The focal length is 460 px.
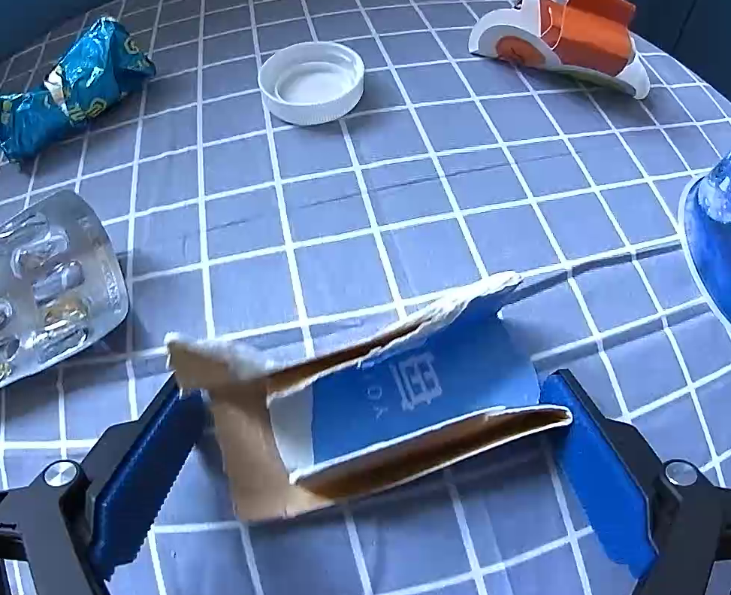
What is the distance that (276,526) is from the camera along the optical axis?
0.340 ft

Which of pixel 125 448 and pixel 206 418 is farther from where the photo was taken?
pixel 206 418

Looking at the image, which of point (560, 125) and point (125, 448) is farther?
point (560, 125)

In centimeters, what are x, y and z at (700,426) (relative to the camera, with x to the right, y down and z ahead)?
(9.9, 4.1, 10.8)

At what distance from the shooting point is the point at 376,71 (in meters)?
0.170

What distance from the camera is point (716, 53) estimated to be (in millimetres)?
796

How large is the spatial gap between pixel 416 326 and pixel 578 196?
0.268 ft

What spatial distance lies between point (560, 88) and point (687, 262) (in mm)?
88

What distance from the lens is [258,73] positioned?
0.564ft

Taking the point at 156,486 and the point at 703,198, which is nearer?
the point at 156,486

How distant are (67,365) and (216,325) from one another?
52 mm

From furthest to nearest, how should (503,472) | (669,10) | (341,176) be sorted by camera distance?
(669,10), (341,176), (503,472)

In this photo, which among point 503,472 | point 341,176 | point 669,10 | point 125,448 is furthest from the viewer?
point 669,10

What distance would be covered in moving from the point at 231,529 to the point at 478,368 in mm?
75

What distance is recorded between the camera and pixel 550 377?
0.107 metres

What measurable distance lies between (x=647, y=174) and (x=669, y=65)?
0.302 ft

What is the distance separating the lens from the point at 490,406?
11.0 cm

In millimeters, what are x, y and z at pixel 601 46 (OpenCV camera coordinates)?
(89, -93, 140)

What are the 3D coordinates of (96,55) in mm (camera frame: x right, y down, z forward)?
(-110, -95, 145)

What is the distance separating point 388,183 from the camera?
0.146m

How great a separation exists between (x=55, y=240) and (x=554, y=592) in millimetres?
175

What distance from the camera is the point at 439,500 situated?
0.106 metres

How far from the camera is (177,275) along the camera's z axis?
0.436 ft
